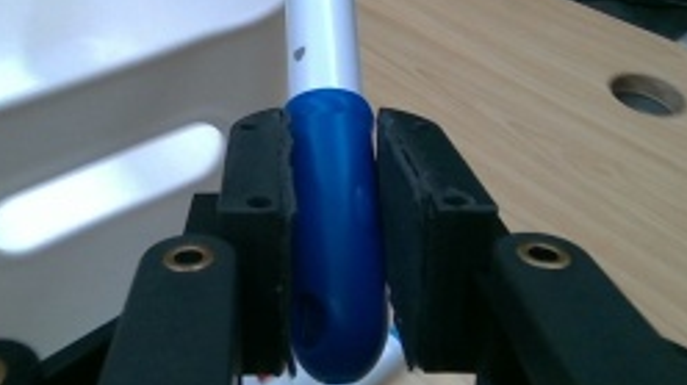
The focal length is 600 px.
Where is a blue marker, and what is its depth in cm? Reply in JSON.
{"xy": [336, 258], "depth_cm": 9.0}
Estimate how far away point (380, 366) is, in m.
0.25
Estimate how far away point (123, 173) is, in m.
0.34
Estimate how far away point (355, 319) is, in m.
0.09
